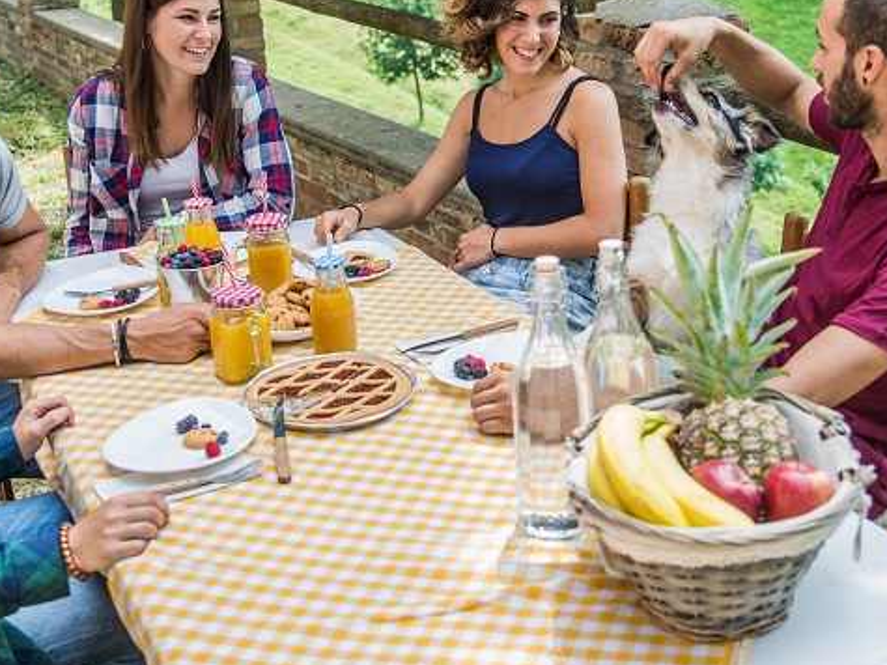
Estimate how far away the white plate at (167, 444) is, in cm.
175.8
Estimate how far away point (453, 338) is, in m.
2.16
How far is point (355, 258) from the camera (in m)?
2.63
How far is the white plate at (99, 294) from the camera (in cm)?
250.2
